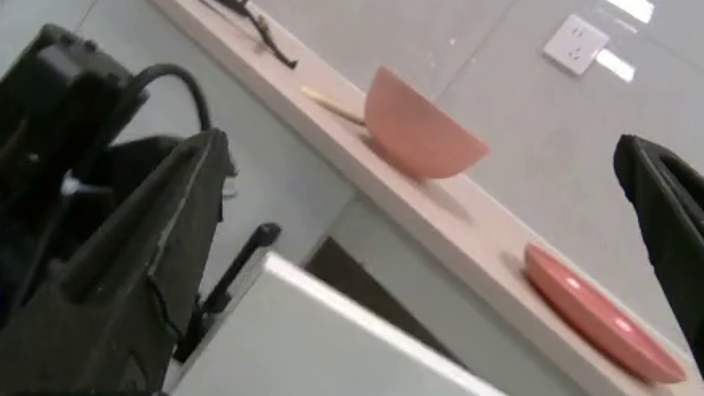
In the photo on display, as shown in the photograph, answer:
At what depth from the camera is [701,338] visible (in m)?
0.090

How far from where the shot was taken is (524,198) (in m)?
0.966

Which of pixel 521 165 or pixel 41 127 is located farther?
pixel 521 165

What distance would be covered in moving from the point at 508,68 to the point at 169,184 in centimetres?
97.2

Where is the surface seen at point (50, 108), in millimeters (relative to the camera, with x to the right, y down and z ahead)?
(-133, -40, 237)

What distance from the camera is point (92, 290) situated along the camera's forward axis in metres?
0.082

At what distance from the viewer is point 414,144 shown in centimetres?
50.9

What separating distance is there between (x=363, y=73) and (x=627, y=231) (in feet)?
1.971

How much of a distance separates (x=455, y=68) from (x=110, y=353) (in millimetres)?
1021

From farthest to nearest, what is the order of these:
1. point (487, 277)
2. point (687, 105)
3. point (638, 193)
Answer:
point (687, 105)
point (487, 277)
point (638, 193)

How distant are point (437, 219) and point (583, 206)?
57.6 centimetres

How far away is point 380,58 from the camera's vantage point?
3.589ft

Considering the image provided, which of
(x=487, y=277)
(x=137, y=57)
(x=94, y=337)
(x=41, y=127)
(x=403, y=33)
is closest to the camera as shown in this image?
(x=94, y=337)

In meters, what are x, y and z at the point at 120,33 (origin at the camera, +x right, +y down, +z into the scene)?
(-0.257, -0.184, 0.587)

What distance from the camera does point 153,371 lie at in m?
0.089

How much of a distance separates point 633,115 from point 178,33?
757 mm

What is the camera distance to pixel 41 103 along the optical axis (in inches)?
9.38

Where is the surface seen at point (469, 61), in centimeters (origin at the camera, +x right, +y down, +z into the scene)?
(23.2, -27.0, 101.4)

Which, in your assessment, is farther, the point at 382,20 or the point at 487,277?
the point at 382,20

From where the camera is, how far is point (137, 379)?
0.273 feet

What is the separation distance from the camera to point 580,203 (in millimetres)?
923

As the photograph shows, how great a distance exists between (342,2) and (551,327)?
0.934 metres

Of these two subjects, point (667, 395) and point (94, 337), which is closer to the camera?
point (94, 337)
